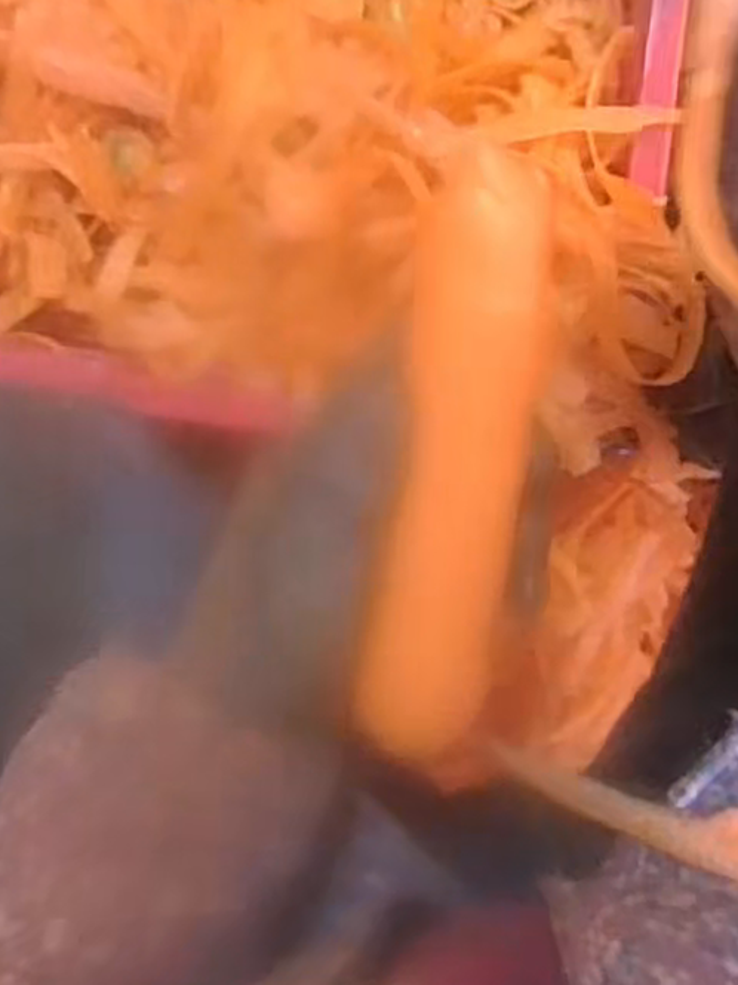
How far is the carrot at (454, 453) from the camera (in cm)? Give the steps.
Endpoints: (502, 152), (417, 756)
Actual size: about 16.3 cm
Size in the image = sqrt((502 - 417)^2 + (756 - 152)^2) = 610 px
Focal length: about 1100 px
Depth = focal length * actual size / size in the image = 1100 * 16.3 / 610 = 29.4 cm
